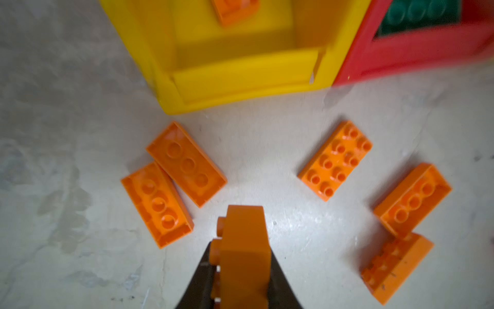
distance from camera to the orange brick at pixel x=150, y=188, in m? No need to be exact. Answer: 0.14 metres
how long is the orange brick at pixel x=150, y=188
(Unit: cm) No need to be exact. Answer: 6 centimetres
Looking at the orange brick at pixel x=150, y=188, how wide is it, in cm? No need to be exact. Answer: 3 centimetres
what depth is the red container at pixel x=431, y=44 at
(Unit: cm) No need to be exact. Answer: 11 centimetres
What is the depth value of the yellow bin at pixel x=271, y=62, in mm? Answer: 106 millimetres
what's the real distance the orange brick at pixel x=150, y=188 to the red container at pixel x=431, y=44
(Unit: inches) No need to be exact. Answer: 9 inches
